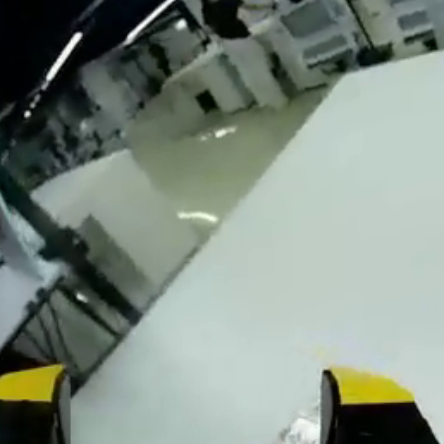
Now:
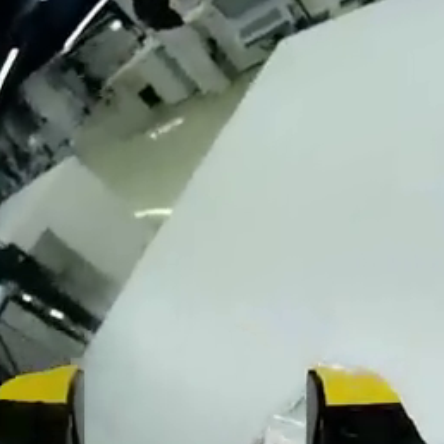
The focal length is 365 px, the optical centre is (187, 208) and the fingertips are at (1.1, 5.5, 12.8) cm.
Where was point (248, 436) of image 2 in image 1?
[275, 425]
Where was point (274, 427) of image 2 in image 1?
[300, 418]
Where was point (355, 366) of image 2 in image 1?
[369, 371]
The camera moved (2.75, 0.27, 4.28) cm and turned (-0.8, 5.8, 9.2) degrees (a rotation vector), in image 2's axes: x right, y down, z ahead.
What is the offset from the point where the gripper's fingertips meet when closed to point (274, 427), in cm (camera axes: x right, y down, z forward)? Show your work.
In image 1: (300, 418)
Lens distortion: significant, but it mostly cancels in the depth
Without the rotation = (300, 418) rotated by (0.8, -5.8, -9.2) degrees = (290, 388)
Parallax in y = 388 - 427 = -39 px
Pixels from centre = 388 - 208 = 180 px
Depth = (focal length · move down - pixels from centre · move ahead) / parallax = (365 · 0.27 - 180 · 4.28) / (-39) = (98.55 - 770.4) / (-39) = -671.85 / (-39) = 17.2 cm
Right of the camera ≈ 4.8 cm
Down from the camera ≈ 12.2 cm
Offset = (right, down, depth) - fingertips = (4.8, 12.2, 17.2) - (1.1, 5.5, 12.8) = (3.7, 6.7, 4.4) cm
Would the fingertips close on that exact spot? no
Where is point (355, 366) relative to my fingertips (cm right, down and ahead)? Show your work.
In image 1: (369, 371)
Lens distortion: too large to triangulate
Depth by eye ≈ 22.1 cm
Right of the camera ≈ 11.9 cm
Down from the camera ≈ 11.2 cm
Offset = (right, down, depth) - fingertips = (11.9, 11.2, 22.1) - (1.1, 5.5, 12.8) = (10.8, 5.7, 9.3) cm
Would the fingertips close on that exact spot? no
